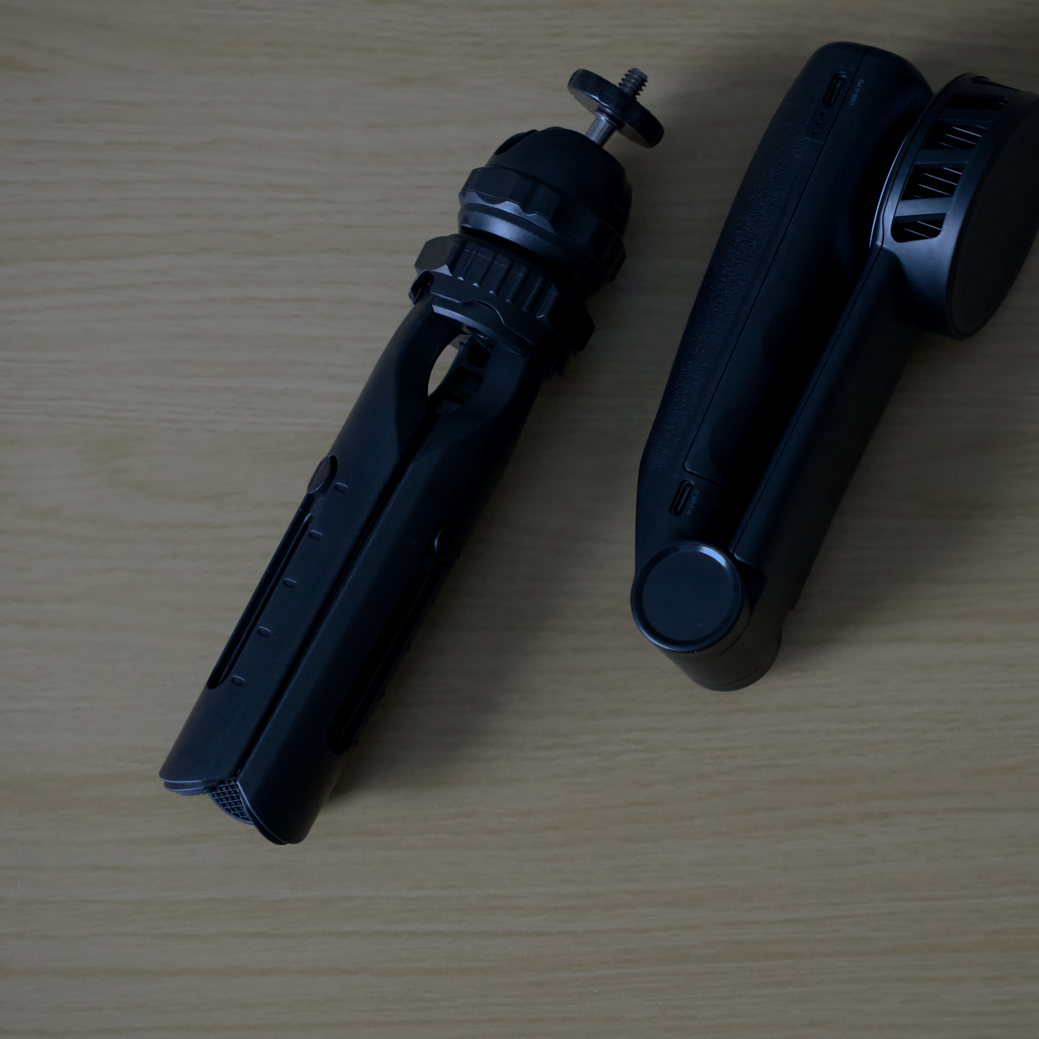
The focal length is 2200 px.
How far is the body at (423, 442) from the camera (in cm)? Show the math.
Opposite edges: (584, 139), (240, 819)
Real size: about 19.3 cm
Apparent size = sqrt((584 - 240)^2 + (819 - 139)^2) = 762 px
Depth = focal length * real size / apparent size = 2200 * 19.3 / 762 = 55.7 cm
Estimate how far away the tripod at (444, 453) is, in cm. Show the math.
Opposite edges: (634, 68), (254, 828)
Real size: about 21.6 cm
Apparent size = sqrt((634 - 254)^2 + (828 - 68)^2) = 850 px
Depth = focal length * real size / apparent size = 2200 * 21.6 / 850 = 55.9 cm
